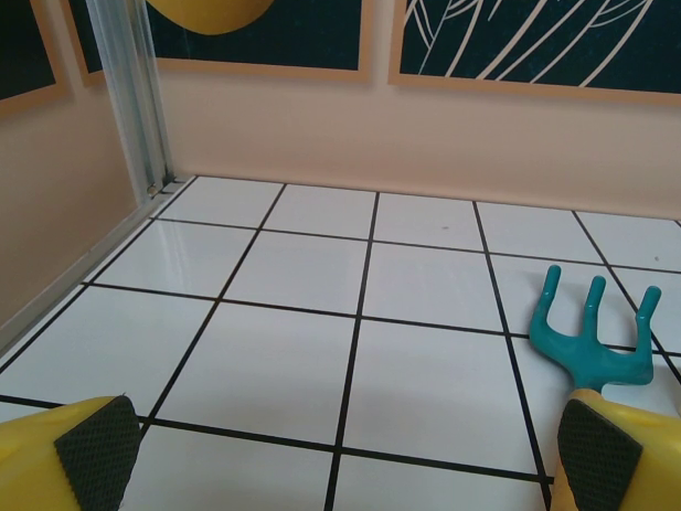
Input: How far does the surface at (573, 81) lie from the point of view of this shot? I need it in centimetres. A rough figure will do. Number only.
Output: 41
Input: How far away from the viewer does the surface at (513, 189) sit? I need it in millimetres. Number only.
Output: 475
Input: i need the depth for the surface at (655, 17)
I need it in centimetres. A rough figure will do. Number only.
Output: 38
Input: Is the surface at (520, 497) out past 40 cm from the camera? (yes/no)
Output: no
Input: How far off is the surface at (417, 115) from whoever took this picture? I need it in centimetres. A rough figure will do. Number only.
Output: 45
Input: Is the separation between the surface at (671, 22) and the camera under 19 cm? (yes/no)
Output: no
